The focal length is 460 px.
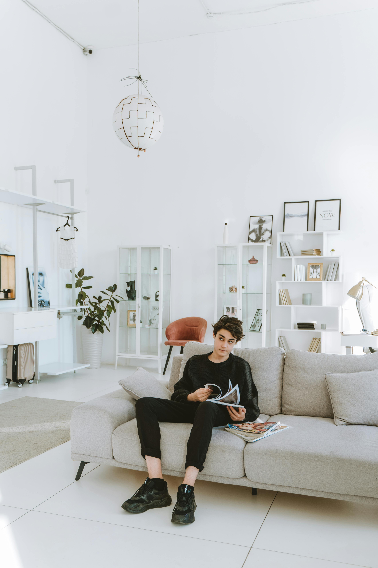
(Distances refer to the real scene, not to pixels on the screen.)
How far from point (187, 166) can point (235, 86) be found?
1.21 meters

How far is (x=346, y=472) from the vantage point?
7.28 ft

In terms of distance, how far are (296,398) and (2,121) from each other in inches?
177

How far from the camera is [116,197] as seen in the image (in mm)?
6781

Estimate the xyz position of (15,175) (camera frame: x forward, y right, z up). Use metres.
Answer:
(5.48, -2.07, 1.28)

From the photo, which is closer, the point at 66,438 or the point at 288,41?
the point at 66,438

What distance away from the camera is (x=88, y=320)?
6.33m

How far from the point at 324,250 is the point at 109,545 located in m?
4.33

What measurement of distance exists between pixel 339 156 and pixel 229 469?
445cm

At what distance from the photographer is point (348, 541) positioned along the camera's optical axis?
6.99ft

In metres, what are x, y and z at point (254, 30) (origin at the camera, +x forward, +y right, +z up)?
(6.06, 0.87, 3.33)

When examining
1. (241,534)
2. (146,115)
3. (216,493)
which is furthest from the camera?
(146,115)

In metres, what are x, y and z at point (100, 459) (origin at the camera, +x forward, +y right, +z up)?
(2.69, -0.51, -1.02)

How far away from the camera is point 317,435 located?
8.22ft

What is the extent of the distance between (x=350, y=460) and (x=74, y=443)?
1.55 meters

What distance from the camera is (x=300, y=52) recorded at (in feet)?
19.2

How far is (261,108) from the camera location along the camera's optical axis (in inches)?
238

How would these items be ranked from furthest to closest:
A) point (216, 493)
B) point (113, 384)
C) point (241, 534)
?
1. point (113, 384)
2. point (216, 493)
3. point (241, 534)

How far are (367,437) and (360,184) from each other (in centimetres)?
386

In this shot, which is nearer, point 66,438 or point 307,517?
point 307,517

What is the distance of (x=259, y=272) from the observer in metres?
5.80

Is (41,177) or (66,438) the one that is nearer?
(66,438)

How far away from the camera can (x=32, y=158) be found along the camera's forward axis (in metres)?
5.82
